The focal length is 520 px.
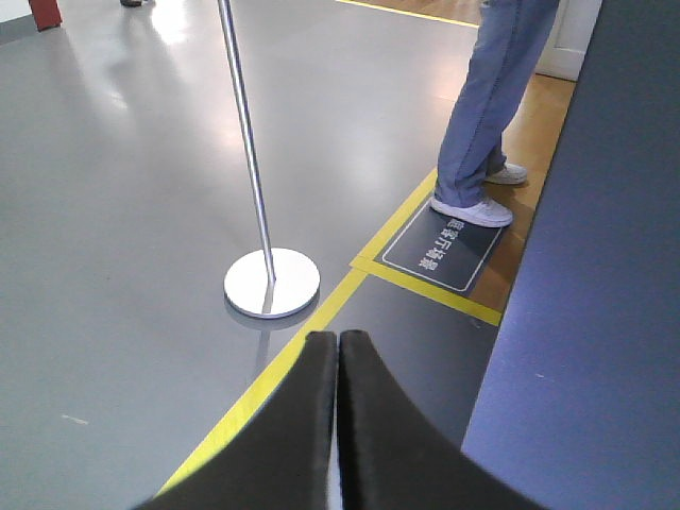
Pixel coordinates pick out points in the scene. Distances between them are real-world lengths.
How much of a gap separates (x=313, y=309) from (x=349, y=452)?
54.40 inches

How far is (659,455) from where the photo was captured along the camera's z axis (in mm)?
601

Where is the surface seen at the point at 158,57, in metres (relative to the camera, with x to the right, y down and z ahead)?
(-0.995, -0.986, 2.933)

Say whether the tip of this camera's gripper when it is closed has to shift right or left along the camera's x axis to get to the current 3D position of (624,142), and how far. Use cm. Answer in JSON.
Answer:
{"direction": "right", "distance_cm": 23.6}

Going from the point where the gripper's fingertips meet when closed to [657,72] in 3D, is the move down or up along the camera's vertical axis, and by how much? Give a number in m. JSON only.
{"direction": "up", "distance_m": 0.154}

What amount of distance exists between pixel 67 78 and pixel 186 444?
2262 millimetres

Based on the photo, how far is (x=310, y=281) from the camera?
1.509 m

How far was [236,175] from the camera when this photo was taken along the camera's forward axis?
199.9cm

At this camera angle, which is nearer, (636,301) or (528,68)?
(636,301)

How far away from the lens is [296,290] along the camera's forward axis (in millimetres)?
1480

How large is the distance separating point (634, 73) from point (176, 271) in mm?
1391

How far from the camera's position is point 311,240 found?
1.701 meters

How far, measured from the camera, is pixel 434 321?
1425 mm

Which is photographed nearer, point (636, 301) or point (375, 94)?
point (636, 301)

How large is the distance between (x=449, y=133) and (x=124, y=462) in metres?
1.235

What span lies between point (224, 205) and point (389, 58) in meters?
1.599

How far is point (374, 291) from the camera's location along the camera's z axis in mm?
1518

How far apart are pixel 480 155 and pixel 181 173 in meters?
1.098

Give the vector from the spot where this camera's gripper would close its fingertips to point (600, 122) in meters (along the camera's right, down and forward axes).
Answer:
(0.217, -0.125, 0.323)

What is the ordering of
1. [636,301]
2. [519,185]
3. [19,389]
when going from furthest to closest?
[519,185], [19,389], [636,301]

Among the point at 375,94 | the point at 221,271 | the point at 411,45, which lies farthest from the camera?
the point at 411,45

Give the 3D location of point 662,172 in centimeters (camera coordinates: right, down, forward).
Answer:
(26.6, -5.3, 43.9)

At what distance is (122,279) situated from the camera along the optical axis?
155.3cm

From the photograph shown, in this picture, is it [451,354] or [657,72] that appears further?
[451,354]

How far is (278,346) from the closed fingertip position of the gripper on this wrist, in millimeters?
1274

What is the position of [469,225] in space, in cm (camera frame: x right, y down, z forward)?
(43.2, -3.6, 176.4)

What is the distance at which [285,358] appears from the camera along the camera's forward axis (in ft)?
4.367
